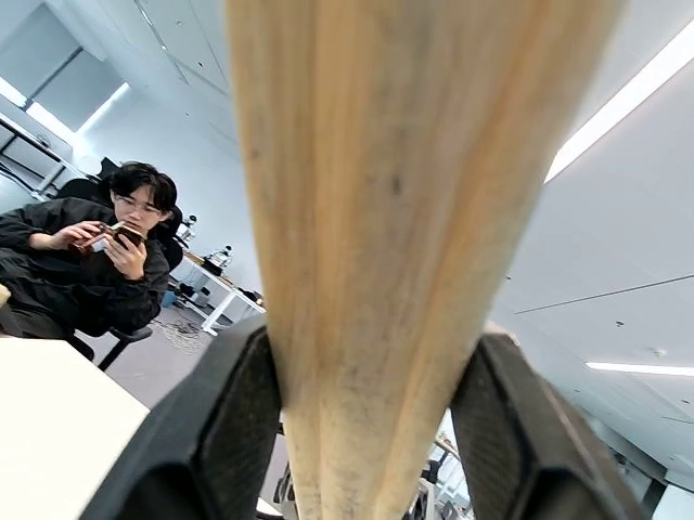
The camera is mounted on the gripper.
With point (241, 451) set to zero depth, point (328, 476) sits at 0.029 m.
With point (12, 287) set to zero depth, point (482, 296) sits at -0.907 m.
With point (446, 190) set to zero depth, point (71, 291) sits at 1.004 m.
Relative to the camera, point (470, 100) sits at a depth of 0.041 m.
